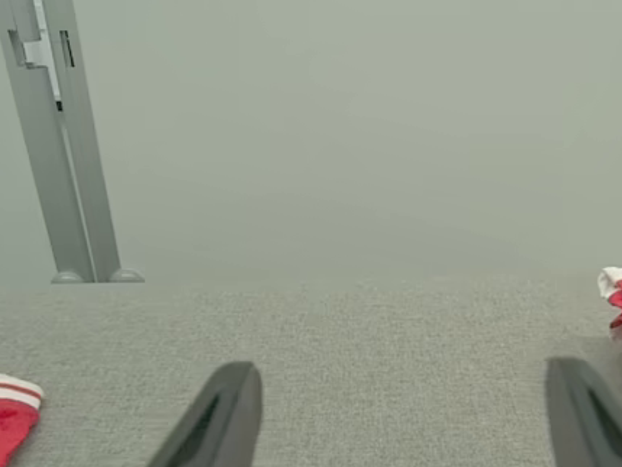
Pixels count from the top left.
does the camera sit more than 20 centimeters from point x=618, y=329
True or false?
true

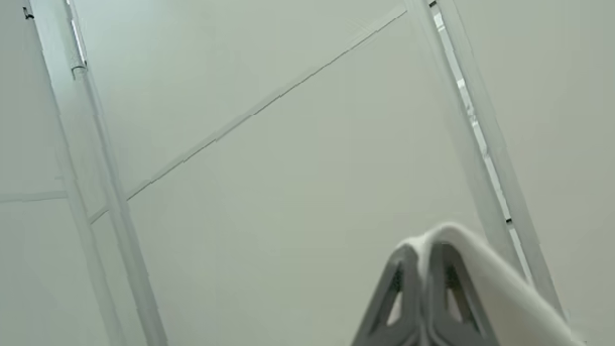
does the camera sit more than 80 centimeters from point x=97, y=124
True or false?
true

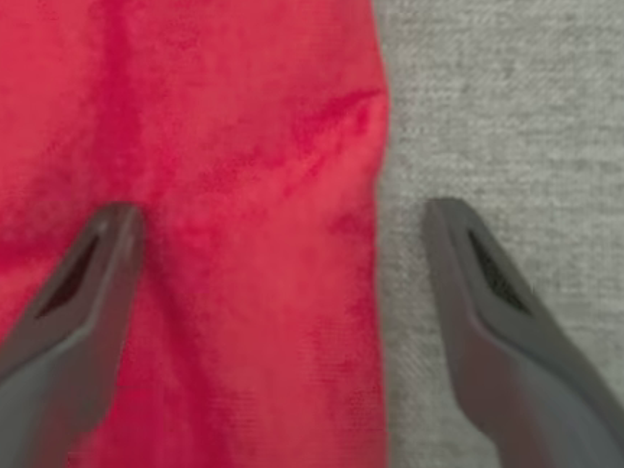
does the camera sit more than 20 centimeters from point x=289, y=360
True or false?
false

